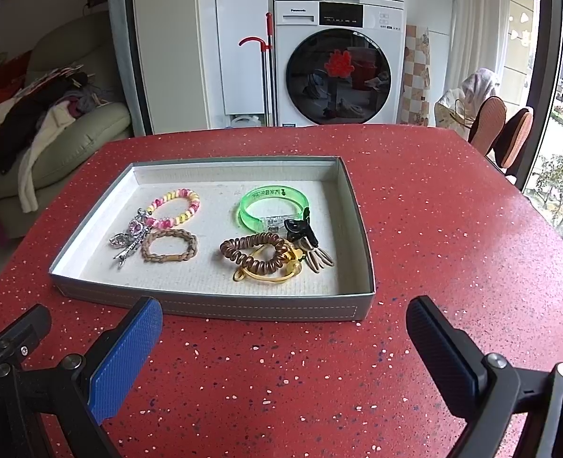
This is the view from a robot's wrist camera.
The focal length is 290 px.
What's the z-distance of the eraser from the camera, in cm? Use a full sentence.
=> No eraser in view, so I can't say.
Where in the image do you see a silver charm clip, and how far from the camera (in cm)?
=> (128, 235), 29.2 cm
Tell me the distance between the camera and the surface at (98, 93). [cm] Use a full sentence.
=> From where the picture was taken, the surface at (98, 93) is about 103.0 cm away.
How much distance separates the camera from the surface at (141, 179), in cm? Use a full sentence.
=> The camera is separated from the surface at (141, 179) by 38.0 cm.
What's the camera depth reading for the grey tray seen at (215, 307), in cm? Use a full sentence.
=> The depth of the grey tray seen at (215, 307) is 21.0 cm.
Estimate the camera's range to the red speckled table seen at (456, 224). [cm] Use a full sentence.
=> The red speckled table seen at (456, 224) has a depth from the camera of 30.4 cm.
